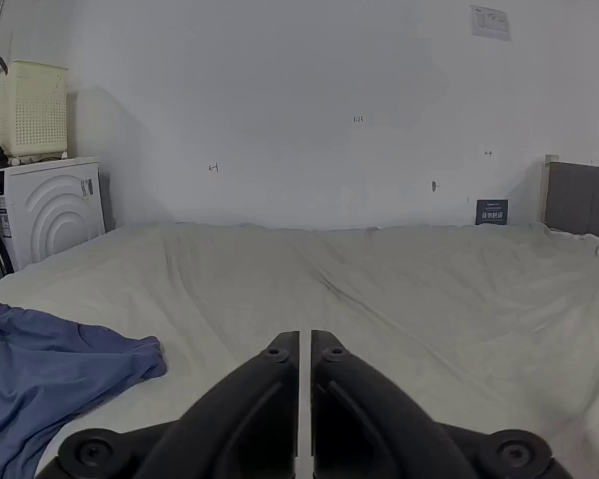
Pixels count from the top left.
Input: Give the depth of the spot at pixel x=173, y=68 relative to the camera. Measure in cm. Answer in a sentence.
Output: From where the picture was taken, the spot at pixel x=173, y=68 is about 113.8 centimetres away.
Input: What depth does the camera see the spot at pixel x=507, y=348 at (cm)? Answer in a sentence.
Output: The spot at pixel x=507, y=348 lies at roughly 41.6 centimetres from the camera.
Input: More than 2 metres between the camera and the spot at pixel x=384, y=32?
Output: nope
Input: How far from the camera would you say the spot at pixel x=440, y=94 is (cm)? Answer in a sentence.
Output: The distance between the lens and the spot at pixel x=440, y=94 is 106.4 centimetres.
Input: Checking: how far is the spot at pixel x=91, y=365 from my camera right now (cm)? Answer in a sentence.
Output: The z-distance from the camera to the spot at pixel x=91, y=365 is 33.9 centimetres.
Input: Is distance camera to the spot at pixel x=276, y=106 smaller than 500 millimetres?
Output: nope
